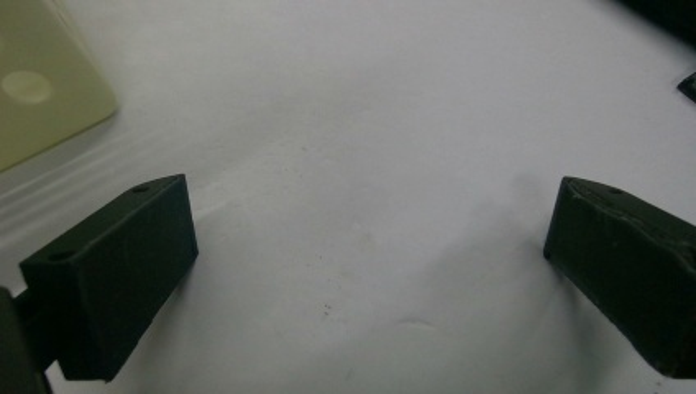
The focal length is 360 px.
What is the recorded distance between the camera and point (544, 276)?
94 mm

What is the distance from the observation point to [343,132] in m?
0.11

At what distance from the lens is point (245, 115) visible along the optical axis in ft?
0.38

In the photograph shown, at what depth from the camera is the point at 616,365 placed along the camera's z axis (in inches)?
3.34

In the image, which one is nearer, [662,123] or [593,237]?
[593,237]

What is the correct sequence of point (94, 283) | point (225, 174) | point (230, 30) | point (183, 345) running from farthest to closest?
point (230, 30)
point (225, 174)
point (183, 345)
point (94, 283)

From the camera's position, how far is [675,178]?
0.11m

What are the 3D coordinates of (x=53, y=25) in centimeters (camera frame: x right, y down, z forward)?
(-7.1, -4.1, 8.5)

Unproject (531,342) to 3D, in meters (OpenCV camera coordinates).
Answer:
(0.045, 0.036, 0.087)

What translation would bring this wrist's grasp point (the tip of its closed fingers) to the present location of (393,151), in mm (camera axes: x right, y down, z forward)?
(4, -20, -2)

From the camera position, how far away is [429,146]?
0.365ft

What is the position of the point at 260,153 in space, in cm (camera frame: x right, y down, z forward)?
(-2.6, -1.3, 10.9)

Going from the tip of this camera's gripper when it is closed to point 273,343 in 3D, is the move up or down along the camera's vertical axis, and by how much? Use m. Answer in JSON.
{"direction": "down", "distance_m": 0.029}

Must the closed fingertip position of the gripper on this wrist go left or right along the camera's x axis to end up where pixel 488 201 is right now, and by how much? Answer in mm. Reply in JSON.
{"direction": "right", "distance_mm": 31}

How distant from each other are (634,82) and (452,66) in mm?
65

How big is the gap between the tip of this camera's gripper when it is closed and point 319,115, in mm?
38

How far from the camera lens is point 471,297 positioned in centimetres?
9.1

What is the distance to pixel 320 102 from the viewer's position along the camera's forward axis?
11.8 cm

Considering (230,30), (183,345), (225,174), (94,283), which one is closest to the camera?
(94,283)

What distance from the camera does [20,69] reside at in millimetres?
86

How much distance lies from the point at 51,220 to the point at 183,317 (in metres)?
0.05

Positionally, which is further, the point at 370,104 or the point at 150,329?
the point at 370,104

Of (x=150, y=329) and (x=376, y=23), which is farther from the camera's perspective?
(x=376, y=23)

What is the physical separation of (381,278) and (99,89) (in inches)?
3.87

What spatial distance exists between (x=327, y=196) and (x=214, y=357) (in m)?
0.05

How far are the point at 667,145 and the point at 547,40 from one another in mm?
54
